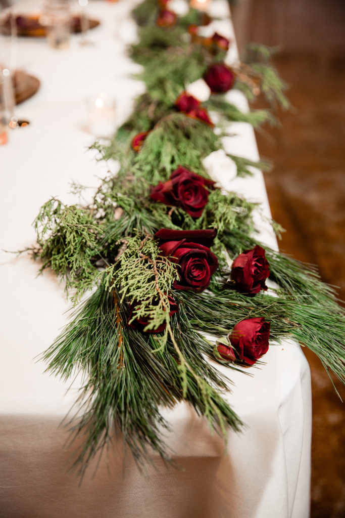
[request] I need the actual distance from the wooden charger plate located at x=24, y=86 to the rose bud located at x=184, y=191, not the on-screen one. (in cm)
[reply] roughly 51 centimetres
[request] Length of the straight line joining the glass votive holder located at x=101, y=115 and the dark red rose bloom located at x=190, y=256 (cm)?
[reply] roughly 43 centimetres
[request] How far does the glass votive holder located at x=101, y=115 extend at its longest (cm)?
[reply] roughly 7 centimetres
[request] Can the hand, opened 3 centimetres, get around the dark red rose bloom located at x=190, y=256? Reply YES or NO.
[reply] NO
